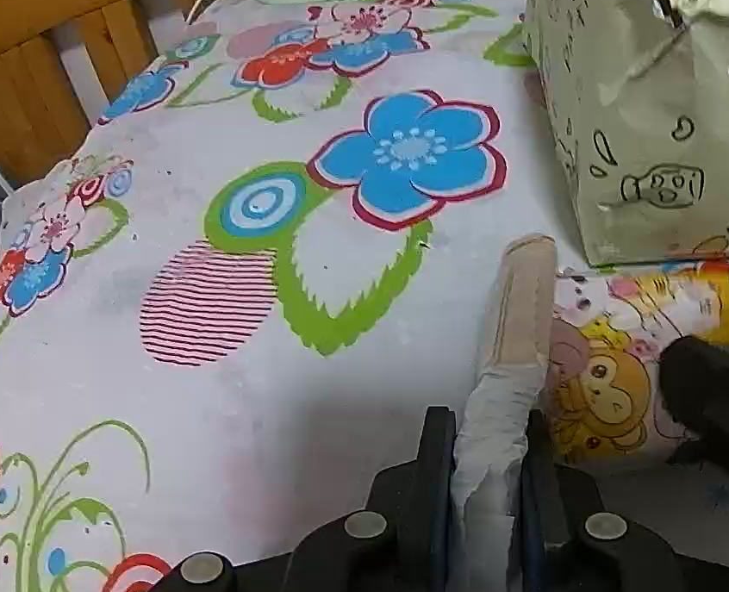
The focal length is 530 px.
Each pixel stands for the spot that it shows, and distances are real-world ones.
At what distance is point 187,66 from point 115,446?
29.1 cm

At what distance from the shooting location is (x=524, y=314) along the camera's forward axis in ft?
0.372

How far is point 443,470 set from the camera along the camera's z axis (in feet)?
0.311

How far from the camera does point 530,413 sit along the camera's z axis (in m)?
0.100

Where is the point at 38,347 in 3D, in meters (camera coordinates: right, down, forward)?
(-0.140, 0.022, 0.194)

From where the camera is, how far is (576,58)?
5.44 inches

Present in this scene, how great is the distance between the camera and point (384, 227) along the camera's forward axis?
195 millimetres

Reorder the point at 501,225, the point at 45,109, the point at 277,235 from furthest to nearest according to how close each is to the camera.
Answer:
the point at 45,109, the point at 277,235, the point at 501,225

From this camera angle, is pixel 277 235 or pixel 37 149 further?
pixel 37 149

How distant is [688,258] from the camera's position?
0.490 feet

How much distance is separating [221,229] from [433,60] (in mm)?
157

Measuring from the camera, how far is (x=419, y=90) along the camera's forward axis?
10.16 inches

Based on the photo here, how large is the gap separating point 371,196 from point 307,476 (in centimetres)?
11.3

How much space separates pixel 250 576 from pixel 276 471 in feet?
0.217

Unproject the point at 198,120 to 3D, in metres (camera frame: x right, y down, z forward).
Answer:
(-0.099, -0.098, 0.285)

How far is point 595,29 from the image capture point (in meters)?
0.116

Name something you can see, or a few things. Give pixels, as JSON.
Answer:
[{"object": "wooden headboard", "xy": [15, 55]}]

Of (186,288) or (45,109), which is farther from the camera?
(45,109)
